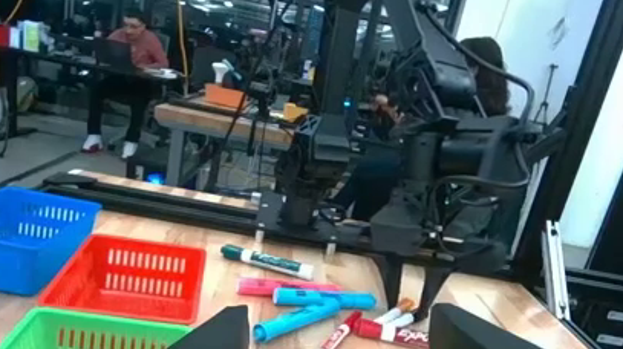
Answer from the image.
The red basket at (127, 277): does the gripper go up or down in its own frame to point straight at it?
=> down
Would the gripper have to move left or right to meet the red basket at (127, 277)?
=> left
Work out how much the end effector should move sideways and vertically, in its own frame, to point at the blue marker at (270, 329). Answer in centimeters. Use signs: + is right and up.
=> [-3.8, -18.2]
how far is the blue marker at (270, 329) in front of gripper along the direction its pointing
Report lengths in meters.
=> 0.318
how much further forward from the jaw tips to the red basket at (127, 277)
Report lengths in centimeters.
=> 36.2
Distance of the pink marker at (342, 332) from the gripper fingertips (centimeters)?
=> 39.8
